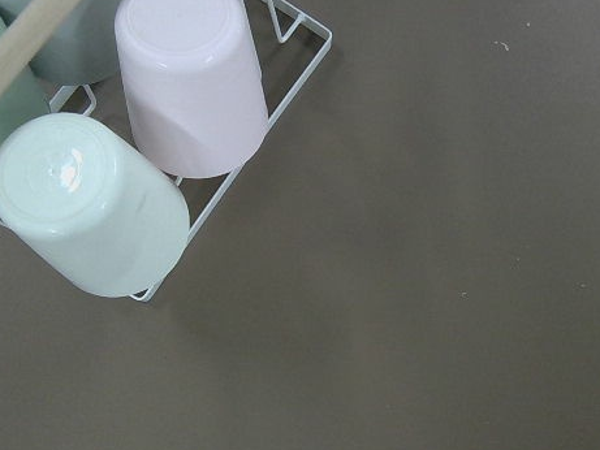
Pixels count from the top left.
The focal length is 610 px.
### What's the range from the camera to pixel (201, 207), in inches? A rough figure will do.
About 16 inches.

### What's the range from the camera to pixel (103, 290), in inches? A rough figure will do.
About 12 inches.

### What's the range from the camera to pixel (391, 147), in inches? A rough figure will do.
About 17 inches.

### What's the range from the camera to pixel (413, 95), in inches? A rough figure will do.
About 17 inches.

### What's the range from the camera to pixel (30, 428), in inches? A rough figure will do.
About 15 inches.

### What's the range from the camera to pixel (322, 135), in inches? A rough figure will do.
About 17 inches.

